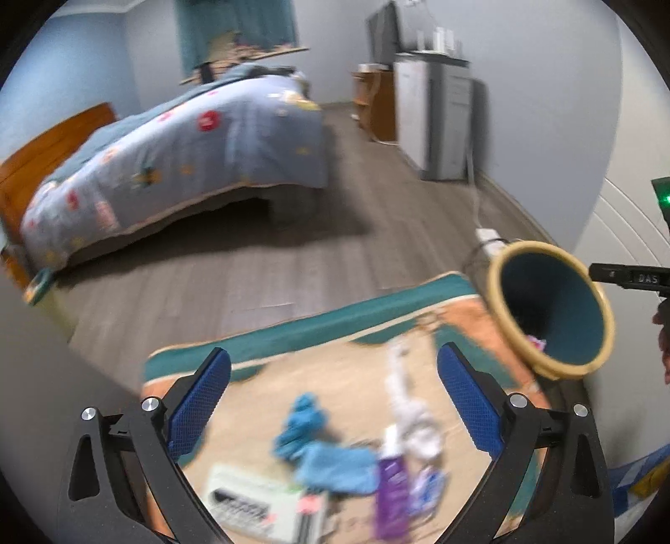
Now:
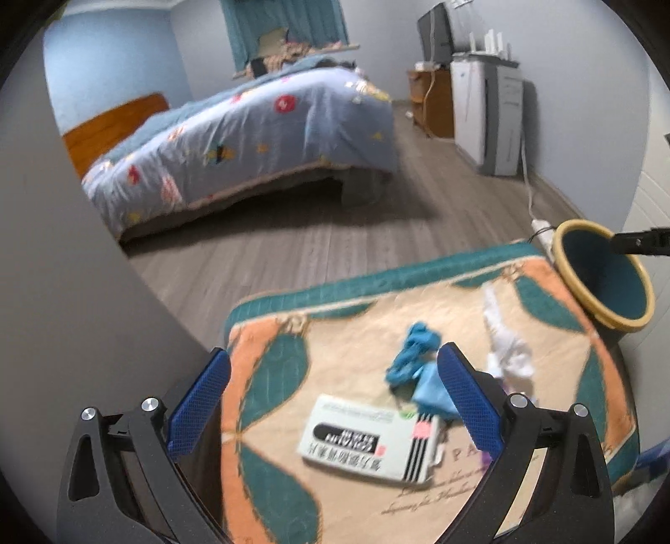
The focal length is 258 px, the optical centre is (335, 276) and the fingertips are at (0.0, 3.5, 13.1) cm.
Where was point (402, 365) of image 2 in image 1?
[282, 444]
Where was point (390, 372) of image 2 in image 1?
[274, 448]
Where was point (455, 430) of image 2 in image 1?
[351, 501]
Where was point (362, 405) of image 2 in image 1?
[254, 475]
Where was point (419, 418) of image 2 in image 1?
[307, 492]
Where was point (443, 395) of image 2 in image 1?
[329, 474]
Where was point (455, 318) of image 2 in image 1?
[353, 382]
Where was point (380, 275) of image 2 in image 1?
[277, 329]
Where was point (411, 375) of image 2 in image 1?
[292, 455]
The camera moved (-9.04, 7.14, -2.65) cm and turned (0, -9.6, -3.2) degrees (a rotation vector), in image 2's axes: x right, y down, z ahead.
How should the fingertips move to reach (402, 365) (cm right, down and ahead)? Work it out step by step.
Match in image 1: (282, 444)
Lens distortion: too large to triangulate
Depth ~ 24.2 cm
Right of the camera ~ 6.7 cm
Down from the camera ~ 8.9 cm
From the fingertips = (right, down, depth) - fingertips = (6.7, 8.9, 24.2) - (0.0, 3.5, 13.1) = (6.7, 5.4, 11.1) cm
If I closed now, would that point be between the fingertips? no
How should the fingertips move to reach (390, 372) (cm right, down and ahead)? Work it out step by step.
Match in image 1: (274, 448)
Lens distortion: too large to triangulate
Depth ~ 25.2 cm
Right of the camera ~ 5.7 cm
Down from the camera ~ 10.1 cm
From the fingertips = (right, down, depth) - fingertips = (5.7, 10.1, 25.2) - (0.0, 3.5, 13.1) = (5.7, 6.6, 12.1) cm
If I closed now, would that point be between the fingertips? no
